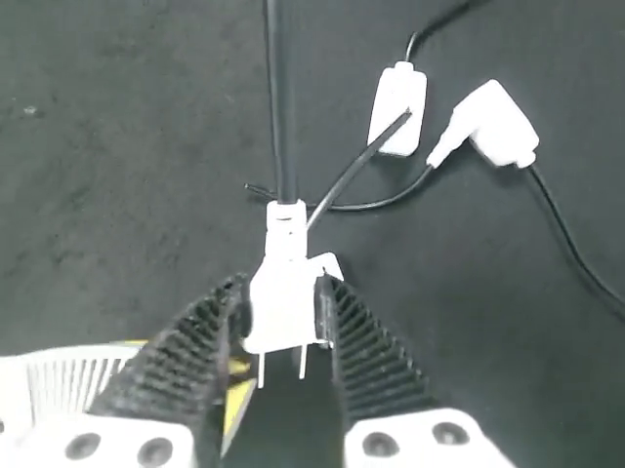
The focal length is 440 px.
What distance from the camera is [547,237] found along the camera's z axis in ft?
0.942

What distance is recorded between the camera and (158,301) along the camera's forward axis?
0.919 ft

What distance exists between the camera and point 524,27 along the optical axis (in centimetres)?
29.5

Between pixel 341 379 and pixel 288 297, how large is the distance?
4.0 cm

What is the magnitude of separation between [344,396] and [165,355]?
0.129 feet

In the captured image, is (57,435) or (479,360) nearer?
(57,435)

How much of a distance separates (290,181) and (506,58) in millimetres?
237

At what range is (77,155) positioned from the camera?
28.4 centimetres

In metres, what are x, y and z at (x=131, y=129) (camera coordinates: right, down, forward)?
(-0.113, -0.063, 0.286)

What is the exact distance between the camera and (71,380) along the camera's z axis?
0.122 meters

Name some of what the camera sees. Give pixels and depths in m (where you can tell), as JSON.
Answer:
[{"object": "white block", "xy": [397, 109], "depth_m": 0.267}, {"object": "angled plug", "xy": [493, 121], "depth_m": 0.265}, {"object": "black cable", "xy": [275, 97]}, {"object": "black table", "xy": [108, 146], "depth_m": 0.285}]

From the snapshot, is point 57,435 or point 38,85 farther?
point 38,85

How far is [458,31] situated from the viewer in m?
0.294

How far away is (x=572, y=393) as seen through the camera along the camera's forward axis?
284 millimetres

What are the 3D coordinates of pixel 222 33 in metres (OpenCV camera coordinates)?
(-0.055, -0.127, 0.291)

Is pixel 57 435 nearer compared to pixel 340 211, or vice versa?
pixel 57 435

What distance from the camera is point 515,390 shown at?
0.932 feet

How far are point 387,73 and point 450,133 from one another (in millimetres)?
55
